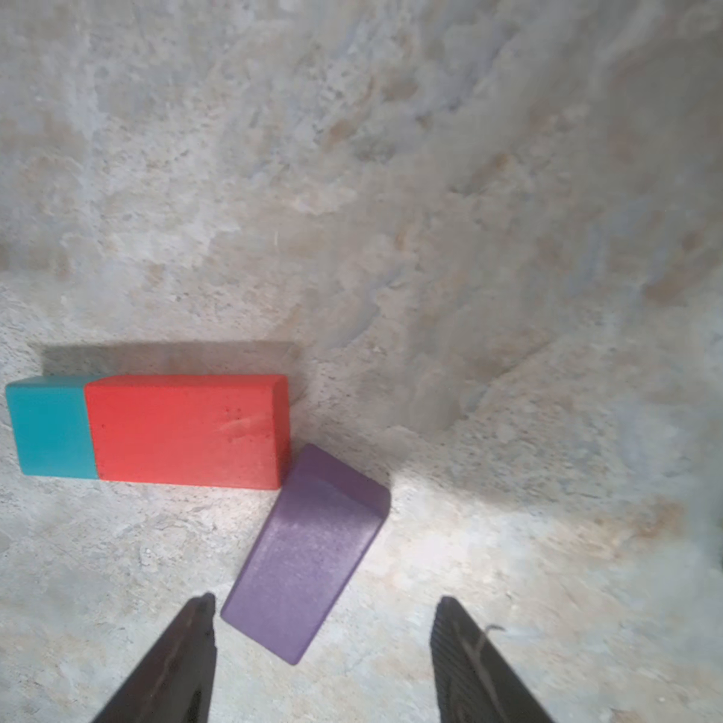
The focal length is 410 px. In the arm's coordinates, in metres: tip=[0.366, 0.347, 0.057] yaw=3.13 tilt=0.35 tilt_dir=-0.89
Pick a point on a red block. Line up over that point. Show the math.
Red block: pixel (178, 430)
Spot straight below the gripper: (342, 550)
Offset right in the picture: about -0.050 m
Offset up in the picture: about 0.030 m
Picture right, in the arm's axes = (cos(yaw), sin(yaw)) = (cos(3.13), sin(3.13)) = (-1.000, 0.012)
Picture up, in the arm's axes = (-sin(yaw), cos(yaw)) = (-0.012, -1.000)
Move = offset right * picture right + offset up * picture up = -0.050 * (-1.000, 0.012) + 0.030 * (-0.012, -1.000) = (0.050, -0.031) m
New position = tip + move = (0.366, 0.347) + (0.050, -0.031) = (0.416, 0.316) m
Distance to move = sqrt(0.050^2 + (-0.031)^2) = 0.059 m
Already lined up (within 0.02 m)? 0.059 >= 0.02, so no
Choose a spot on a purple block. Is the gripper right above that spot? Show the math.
Purple block: pixel (331, 508)
Spot straight below the gripper: (342, 550)
Offset right in the picture: about -0.004 m
Offset up in the picture: about 0.012 m
Picture right, in the arm's axes = (cos(yaw), sin(yaw)) = (cos(3.13), sin(3.13)) = (-1.000, 0.012)
Picture up, in the arm's axes = (-sin(yaw), cos(yaw)) = (-0.012, -1.000)
Move = offset right * picture right + offset up * picture up = -0.004 * (-1.000, 0.012) + 0.012 * (-0.012, -1.000) = (0.004, -0.012) m
New position = tip + move = (0.366, 0.347) + (0.004, -0.012) = (0.370, 0.335) m
Distance to move = sqrt(0.004^2 + (-0.012)^2) = 0.013 m
Lined up (within 0.02 m)? 0.013 < 0.02, so yes
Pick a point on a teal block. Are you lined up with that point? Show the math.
Teal block: pixel (46, 400)
Spot straight below the gripper: (342, 550)
Offset right in the picture: about -0.095 m
Offset up in the picture: about 0.036 m
Picture right, in the arm's axes = (cos(yaw), sin(yaw)) = (cos(3.13), sin(3.13)) = (-1.000, 0.012)
Picture up, in the arm's axes = (-sin(yaw), cos(yaw)) = (-0.012, -1.000)
Move = offset right * picture right + offset up * picture up = -0.095 * (-1.000, 0.012) + 0.036 * (-0.012, -1.000) = (0.095, -0.037) m
New position = tip + move = (0.366, 0.347) + (0.095, -0.037) = (0.461, 0.310) m
Distance to move = sqrt(0.095^2 + (-0.037)^2) = 0.102 m
Lined up (within 0.02 m)? 0.102 >= 0.02, so no
